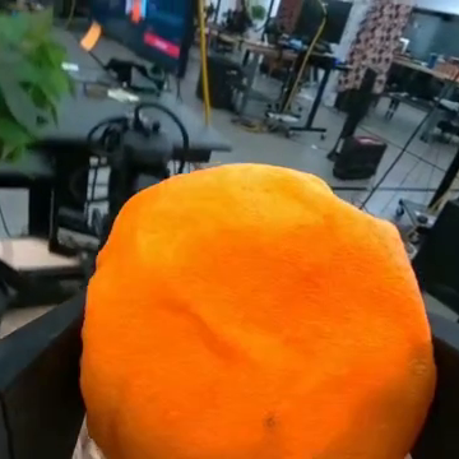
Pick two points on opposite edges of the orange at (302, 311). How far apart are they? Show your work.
Physical size ≈ 6.2 cm
Edge pixels: (87, 311), (423, 311)
Apparent size = 423 − 87 = 336 px
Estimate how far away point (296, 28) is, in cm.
445.1
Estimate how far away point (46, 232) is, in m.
0.789
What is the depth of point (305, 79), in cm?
458.6
